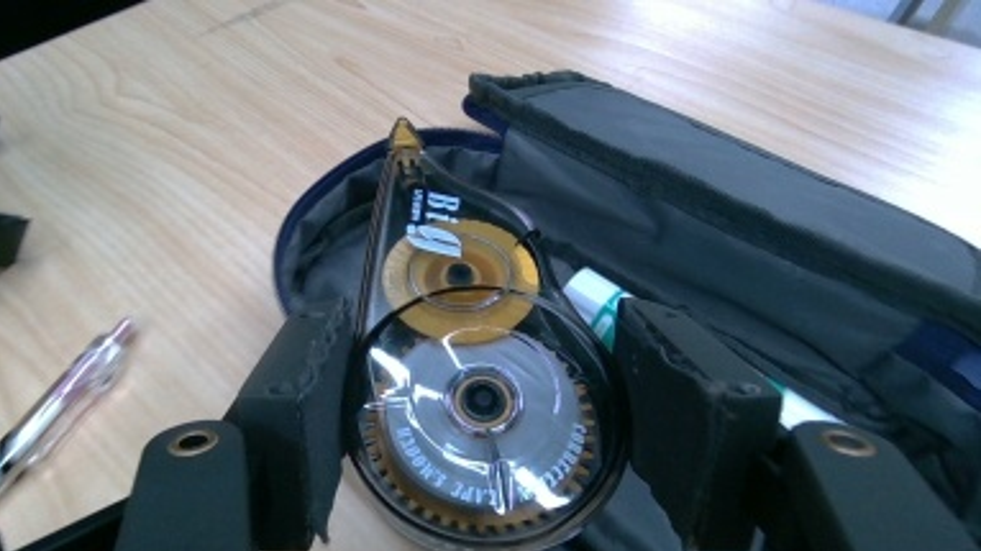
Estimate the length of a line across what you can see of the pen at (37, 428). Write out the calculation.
Physical size ~ 1.4 cm
Opposite edges: (23, 415), (55, 444)
Size in the image = sqrt((55 - 23)**2 + (444 - 415)**2) = 43 px
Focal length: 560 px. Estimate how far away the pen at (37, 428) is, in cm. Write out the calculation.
Distance = focal length * physical size / size in the image = 560 * 1.4 / 43 = 18.2 cm
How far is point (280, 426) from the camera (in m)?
0.072
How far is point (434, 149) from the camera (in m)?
0.223
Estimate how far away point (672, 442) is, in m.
0.080
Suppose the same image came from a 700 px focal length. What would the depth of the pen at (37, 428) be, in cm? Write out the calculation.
Distance = focal length * physical size / size in the image = 700 * 1.4 / 43 = 22.8 cm
